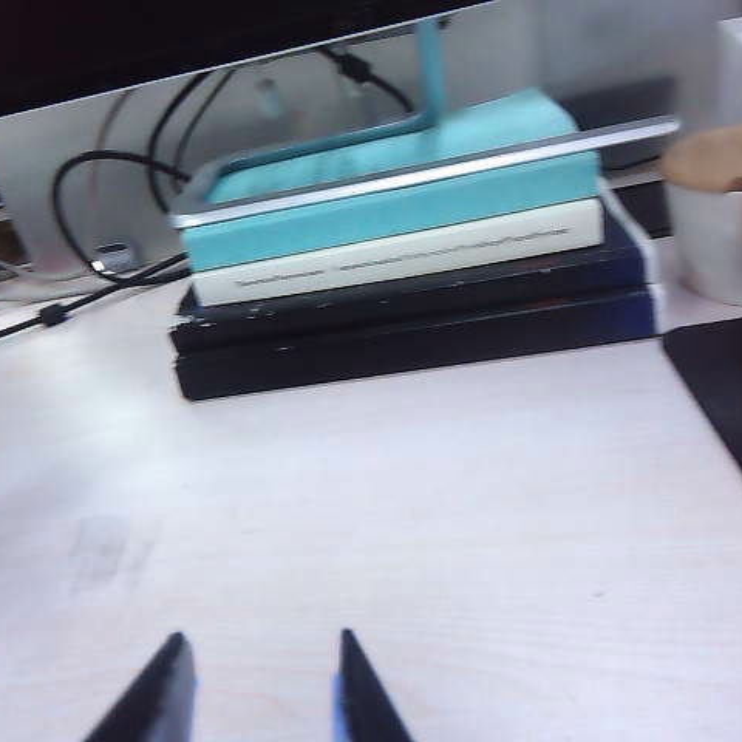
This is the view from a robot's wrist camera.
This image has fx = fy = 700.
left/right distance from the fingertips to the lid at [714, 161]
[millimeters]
right by 213 millimeters

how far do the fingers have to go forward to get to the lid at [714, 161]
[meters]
0.340 meters

